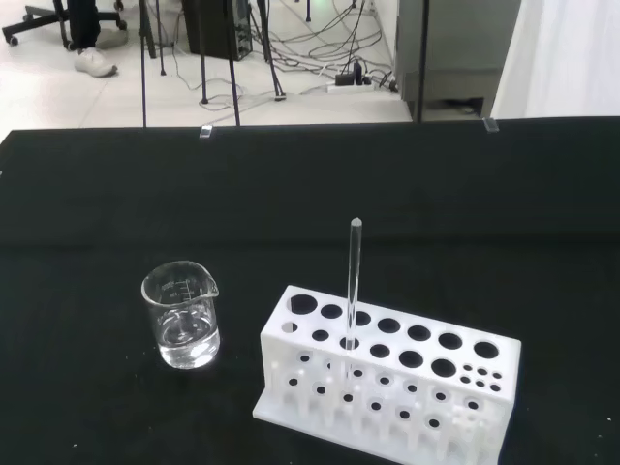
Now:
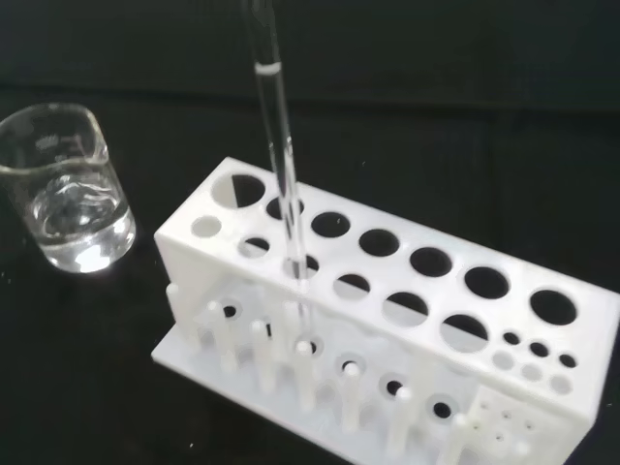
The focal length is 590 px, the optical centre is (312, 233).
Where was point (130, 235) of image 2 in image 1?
[218, 342]
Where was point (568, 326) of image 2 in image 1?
[495, 358]
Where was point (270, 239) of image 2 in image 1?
[328, 330]
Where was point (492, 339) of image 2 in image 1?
[458, 369]
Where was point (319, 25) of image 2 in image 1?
[306, 187]
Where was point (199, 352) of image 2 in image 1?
[282, 408]
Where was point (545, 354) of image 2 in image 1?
[485, 373]
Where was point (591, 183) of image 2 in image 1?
[500, 281]
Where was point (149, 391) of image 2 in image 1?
[255, 435]
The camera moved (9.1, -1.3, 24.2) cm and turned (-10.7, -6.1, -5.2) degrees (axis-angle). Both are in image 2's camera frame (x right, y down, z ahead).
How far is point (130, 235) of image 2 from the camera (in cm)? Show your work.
Match in image 1: (218, 342)
Lens distortion: small
Without the rotation = (218, 342) rotated by (10.7, 6.1, 5.2) degrees = (278, 224)
Parallax in x = 278 - 130 = 148 px
Pixels from centre = 278 - 312 = -34 px
Depth = (focal length * move right - pixels from centre * move ahead) / parallax = (590 * 9.1 - (-34) * 24.2) / 148 = (5369 - (-822.8)) / 148 = 6191.8 / 148 = 41.8 cm
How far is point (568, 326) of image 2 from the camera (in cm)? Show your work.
Match in image 1: (495, 358)
Lens distortion: small
Without the rotation = (495, 358) rotated by (10.7, 6.1, 5.2) degrees = (554, 268)
Parallax in y = 268 - 326 = -58 px
Pixels from centre = 268 - 233 = 35 px
Depth = (focal length * move down - pixels from centre * move ahead) / parallax = (590 * (-1.3) - 35 * 24.2) / (-58) = (-767 - 847) / (-58) = -1614 / (-58) = 27.8 cm
